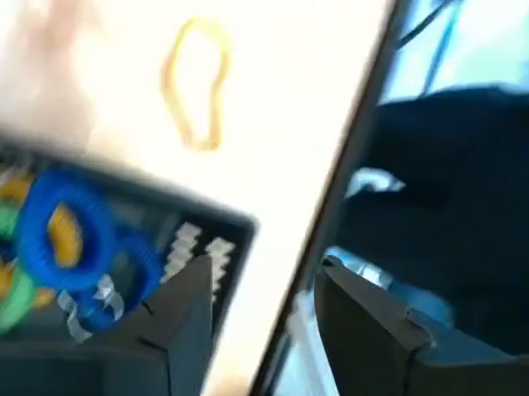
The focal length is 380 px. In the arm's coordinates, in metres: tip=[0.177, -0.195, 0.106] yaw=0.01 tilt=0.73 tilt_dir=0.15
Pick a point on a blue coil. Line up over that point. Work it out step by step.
Blue coil: at (56, 188)
Where the gripper would land: (117, 212)
Error right in the image ≈ -0.034 m
Error up in the image ≈ 0.019 m
Image right, in the arm's axes = (cos(yaw), sin(yaw)) = (cos(0.01), sin(0.01)) = (1.000, 0.010)
Image up, in the arm's axes = (-sin(yaw), cos(yaw)) = (-0.010, 1.000)
Move = error right * image right + error up * image up = -0.034 * (1.000, 0.010) + 0.019 * (-0.010, 1.000) = (-0.034, 0.019) m
Target = tip + move = (0.177, -0.195) + (-0.034, 0.019) = (0.143, -0.176) m
Length of the move = sqrt((-0.034)^2 + 0.019^2) = 0.039 m
Lined up already (within 0.02 m)? 0.039 >= 0.02, so no
